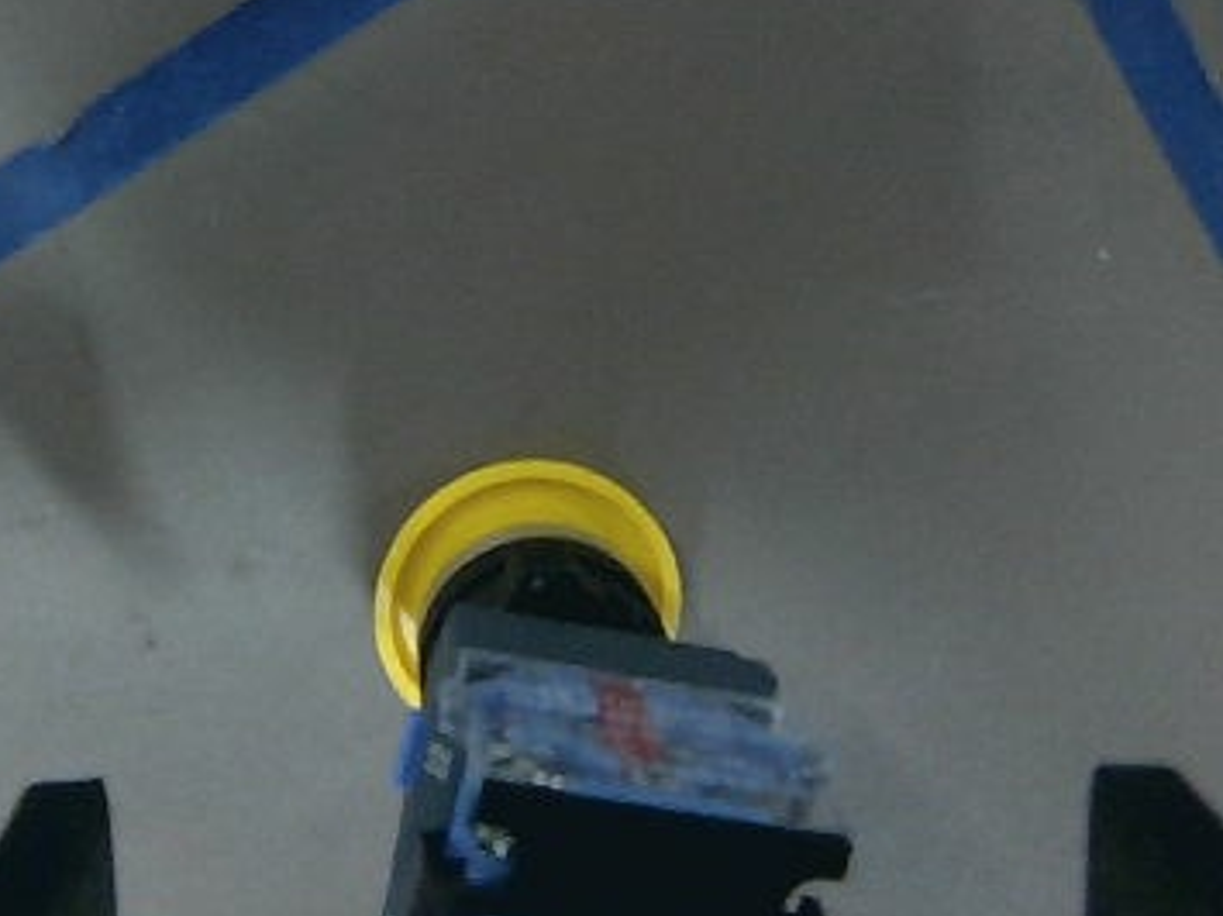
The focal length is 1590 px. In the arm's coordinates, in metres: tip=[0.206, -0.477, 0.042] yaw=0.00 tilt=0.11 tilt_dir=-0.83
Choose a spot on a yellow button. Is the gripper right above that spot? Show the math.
Yellow button: at (428, 549)
Where the gripper would land: (587, 805)
Error right in the image ≈ -0.014 m
Error up in the image ≈ 0.010 m
Image right, in the arm's axes = (cos(yaw), sin(yaw)) = (cos(0.00), sin(0.00)) = (1.000, 0.000)
Image up, in the arm's axes = (-sin(yaw), cos(yaw)) = (0.000, 1.000)
Move = error right · image right + error up · image up = -0.014 · (1.000, 0.000) + 0.010 · (0.000, 1.000) = (-0.014, 0.010) m
New position = tip + move = (0.206, -0.477) + (-0.014, 0.010) = (0.192, -0.467) m
Length of the move = √((-0.014)² + 0.010²) = 0.017 m
Lined up (within 0.02 m)? 0.017 < 0.02, so yes
